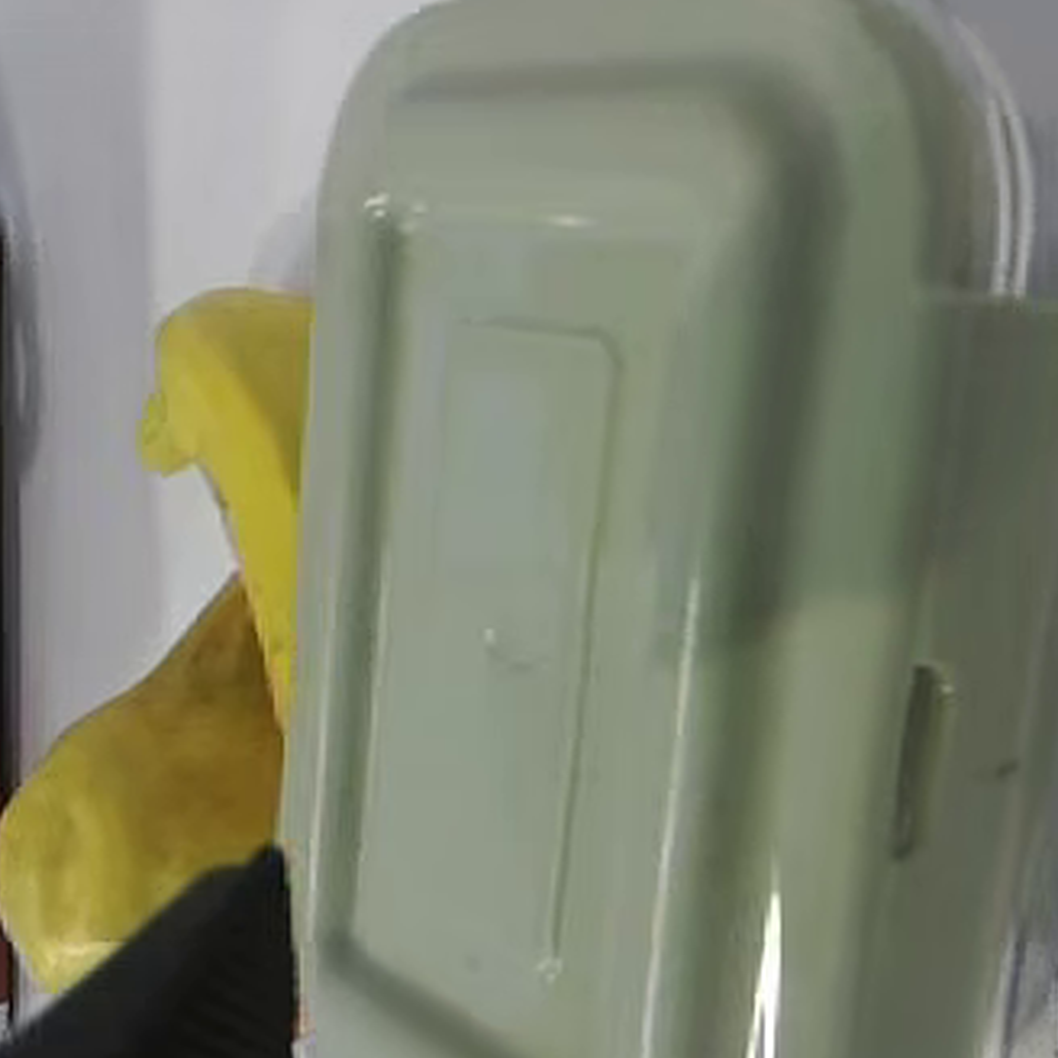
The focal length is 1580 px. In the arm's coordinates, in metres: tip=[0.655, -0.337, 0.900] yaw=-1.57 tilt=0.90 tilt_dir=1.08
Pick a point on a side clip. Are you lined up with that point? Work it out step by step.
Side clip: pixel (933, 756)
Going straight down, the gripper lands at: (937, 890)
Error right in the image ≈ 0.000 m
Error up in the image ≈ 0.012 m
Image right, in the arm's axes = (cos(yaw), sin(yaw)) = (cos(-1.57), sin(-1.57)) = (0.001, -1.000)
Image up, in the arm's axes = (-sin(yaw), cos(yaw)) = (1.000, 0.001)
Move = error right × image right + error up × image up = 0.000 × (0.001, -1.000) + 0.012 × (1.000, 0.001) = (0.012, 0.000) m
Target = tip + move = (0.655, -0.337) + (0.012, 0.000) = (0.667, -0.337) m
Distance to move = √(0.012² + 0.000²) = 0.012 m
Lined up (within 0.02 m)? 0.012 < 0.02, so yes
